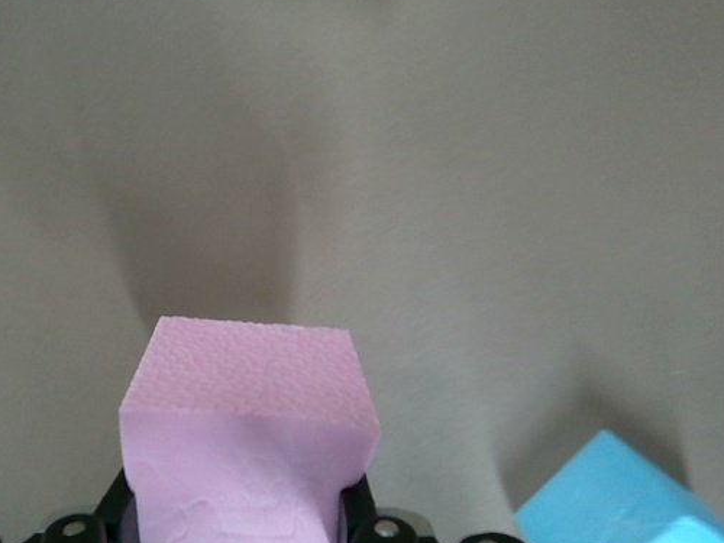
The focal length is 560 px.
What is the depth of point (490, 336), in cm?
24.7
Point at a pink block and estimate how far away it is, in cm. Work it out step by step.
Position in the image: (251, 423)
Opposite edges: (125, 469), (356, 479)
Size in pixels = √((356 − 125)² + (479 − 469)²) = 231 px
Actual size ≈ 5.5 cm
Distance = focal length × actual size / size in pixels = 560 × 5.5 / 231 = 13.3 cm
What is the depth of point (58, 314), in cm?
25.2
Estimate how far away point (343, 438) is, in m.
0.125
